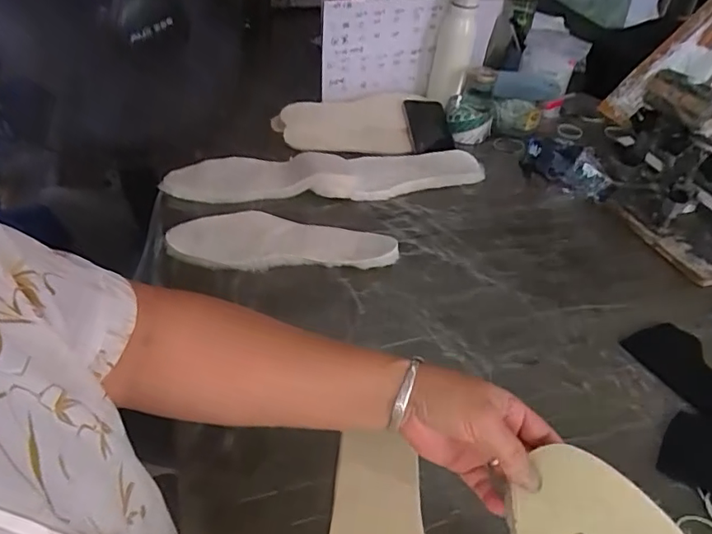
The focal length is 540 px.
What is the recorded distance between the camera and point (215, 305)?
0.405m

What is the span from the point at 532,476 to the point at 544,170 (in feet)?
1.376

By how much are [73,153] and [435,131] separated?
27.33 inches

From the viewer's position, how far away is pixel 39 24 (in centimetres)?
71.3

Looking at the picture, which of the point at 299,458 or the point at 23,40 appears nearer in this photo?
the point at 299,458

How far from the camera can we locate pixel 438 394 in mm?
387

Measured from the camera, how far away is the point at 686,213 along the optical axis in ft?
2.576

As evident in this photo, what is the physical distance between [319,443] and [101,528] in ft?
0.745

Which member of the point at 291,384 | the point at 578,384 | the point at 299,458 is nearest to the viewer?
the point at 291,384

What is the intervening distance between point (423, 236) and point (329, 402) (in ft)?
1.323

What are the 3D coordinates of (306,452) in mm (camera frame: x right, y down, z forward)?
(-43, 162, 470)

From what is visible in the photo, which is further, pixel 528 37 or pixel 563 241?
pixel 528 37

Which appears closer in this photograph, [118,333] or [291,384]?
[118,333]

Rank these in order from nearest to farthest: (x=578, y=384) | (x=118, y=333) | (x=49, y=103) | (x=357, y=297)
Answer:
1. (x=118, y=333)
2. (x=578, y=384)
3. (x=357, y=297)
4. (x=49, y=103)

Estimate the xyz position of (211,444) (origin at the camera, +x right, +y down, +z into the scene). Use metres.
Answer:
(-0.126, 0.154, 0.469)

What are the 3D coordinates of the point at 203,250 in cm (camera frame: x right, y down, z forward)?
(-18.5, -2.0, 65.8)

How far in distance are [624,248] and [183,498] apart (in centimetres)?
67.2

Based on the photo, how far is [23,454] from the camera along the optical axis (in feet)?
0.790

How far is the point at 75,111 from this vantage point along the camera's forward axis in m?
0.791

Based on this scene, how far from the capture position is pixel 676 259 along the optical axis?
0.755 m

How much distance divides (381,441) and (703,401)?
352mm

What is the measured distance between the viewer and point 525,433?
0.406 metres

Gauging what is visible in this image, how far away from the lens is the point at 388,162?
2.875 ft
